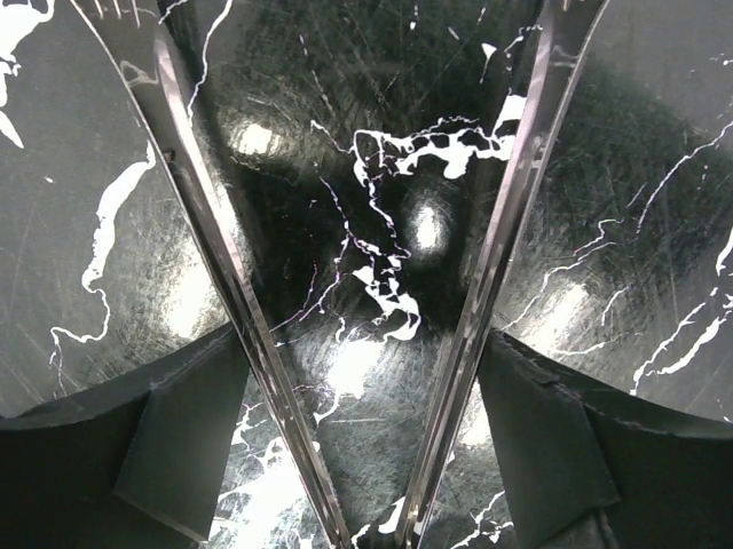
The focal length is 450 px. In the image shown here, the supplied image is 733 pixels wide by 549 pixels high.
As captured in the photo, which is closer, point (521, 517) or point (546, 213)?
point (521, 517)

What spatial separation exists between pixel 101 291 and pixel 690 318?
0.664 ft

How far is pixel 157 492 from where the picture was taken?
85 mm

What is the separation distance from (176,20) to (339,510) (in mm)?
182

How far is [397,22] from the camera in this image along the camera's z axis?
0.399 feet

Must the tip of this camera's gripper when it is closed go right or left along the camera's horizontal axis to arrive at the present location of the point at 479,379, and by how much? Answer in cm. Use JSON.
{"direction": "right", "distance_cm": 3.9}

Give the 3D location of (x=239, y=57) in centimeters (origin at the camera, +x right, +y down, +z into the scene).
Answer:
(-3.6, -6.2, 12.4)

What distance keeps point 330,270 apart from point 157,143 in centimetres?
6.4

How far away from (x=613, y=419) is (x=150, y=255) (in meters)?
0.134

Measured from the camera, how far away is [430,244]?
14.4 cm

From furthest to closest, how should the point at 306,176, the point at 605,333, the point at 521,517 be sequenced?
the point at 605,333 → the point at 306,176 → the point at 521,517

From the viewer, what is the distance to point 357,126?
0.429 feet

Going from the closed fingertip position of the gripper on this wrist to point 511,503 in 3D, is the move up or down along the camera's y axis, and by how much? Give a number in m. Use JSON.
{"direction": "down", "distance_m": 0.040}

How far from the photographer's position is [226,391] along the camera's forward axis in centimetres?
12.4

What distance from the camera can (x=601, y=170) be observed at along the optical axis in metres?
0.137

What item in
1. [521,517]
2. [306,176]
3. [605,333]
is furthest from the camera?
[605,333]

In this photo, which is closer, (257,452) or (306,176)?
(306,176)

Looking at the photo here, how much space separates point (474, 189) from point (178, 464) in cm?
10.9

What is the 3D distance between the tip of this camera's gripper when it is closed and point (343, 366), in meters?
0.017

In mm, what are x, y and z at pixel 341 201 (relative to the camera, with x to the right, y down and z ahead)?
(-8, -24, 138)

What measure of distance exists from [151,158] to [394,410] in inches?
4.64

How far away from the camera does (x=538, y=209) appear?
141 millimetres

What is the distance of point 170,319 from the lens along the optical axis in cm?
15.1

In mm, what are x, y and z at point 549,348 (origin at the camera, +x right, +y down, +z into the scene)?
(64, 25, 158)

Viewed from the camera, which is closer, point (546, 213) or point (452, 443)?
point (546, 213)

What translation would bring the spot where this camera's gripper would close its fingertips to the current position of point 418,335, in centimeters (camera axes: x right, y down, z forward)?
(1.9, 0.1, 0.6)

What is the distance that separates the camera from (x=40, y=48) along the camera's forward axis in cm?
12.2
